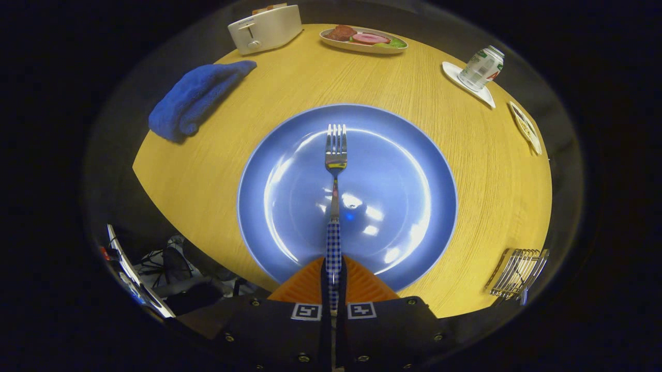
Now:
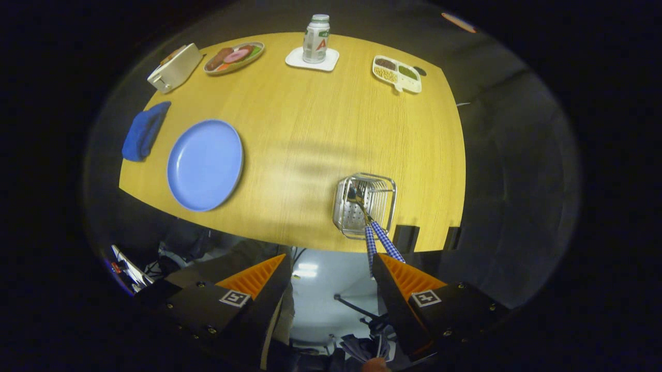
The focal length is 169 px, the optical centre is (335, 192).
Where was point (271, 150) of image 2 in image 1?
[467, 201]
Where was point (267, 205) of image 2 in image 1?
[443, 285]
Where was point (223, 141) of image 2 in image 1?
[398, 160]
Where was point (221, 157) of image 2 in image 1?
[392, 191]
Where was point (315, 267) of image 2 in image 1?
hidden
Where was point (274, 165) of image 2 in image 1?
[469, 225]
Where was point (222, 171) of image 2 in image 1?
[391, 221]
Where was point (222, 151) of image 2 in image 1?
[395, 180]
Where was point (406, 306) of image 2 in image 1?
on the gripper
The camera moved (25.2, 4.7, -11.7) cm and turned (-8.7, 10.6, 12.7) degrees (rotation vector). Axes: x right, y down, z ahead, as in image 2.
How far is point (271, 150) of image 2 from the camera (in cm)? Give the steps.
Match in image 1: (467, 201)
Lens distortion: too large to triangulate
Depth ≈ 30.4 cm
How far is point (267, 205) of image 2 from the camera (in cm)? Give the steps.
Match in image 1: (443, 285)
Lens distortion: too large to triangulate
Depth ≈ 30.0 cm
